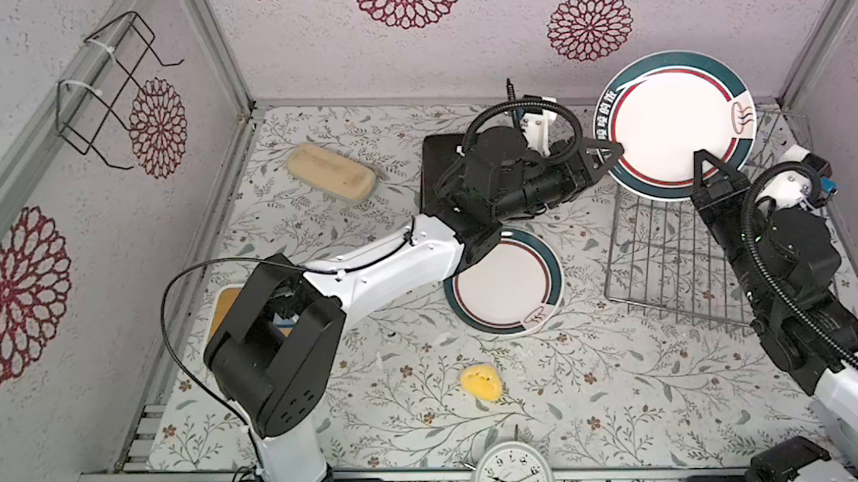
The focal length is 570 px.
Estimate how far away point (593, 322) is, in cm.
92.9
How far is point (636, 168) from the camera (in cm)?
75.3
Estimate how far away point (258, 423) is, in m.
0.467
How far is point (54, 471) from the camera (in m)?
0.739
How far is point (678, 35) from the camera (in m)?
1.165
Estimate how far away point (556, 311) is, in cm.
92.8
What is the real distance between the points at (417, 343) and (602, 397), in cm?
29.3
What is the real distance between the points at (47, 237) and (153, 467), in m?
0.347
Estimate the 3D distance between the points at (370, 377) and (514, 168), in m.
0.452
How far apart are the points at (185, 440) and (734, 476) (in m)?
0.762
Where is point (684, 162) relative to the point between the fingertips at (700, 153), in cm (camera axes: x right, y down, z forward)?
-2.3, 1.1, -0.6
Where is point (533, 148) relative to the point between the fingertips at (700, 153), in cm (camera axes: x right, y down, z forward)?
-21.5, -0.7, 1.0
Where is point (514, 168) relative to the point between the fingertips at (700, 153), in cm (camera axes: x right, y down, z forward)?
-24.4, 1.7, -10.4
